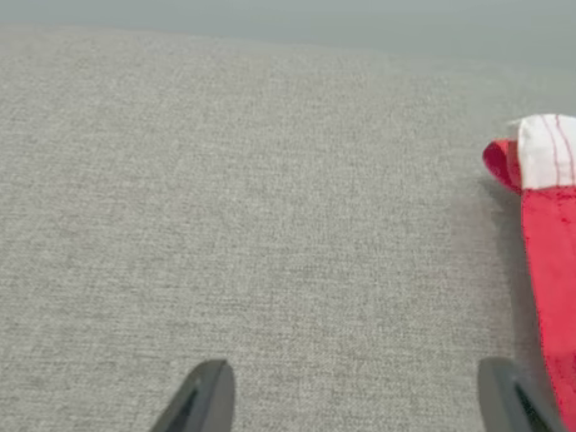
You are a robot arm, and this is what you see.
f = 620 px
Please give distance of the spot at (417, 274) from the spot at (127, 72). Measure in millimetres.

202mm

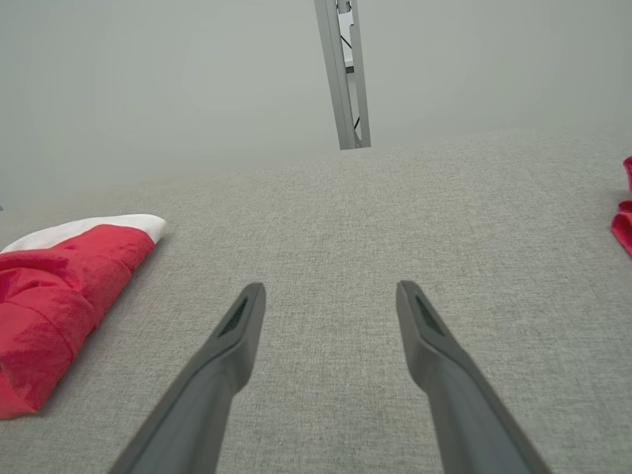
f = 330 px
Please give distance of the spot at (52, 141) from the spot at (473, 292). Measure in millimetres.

897mm

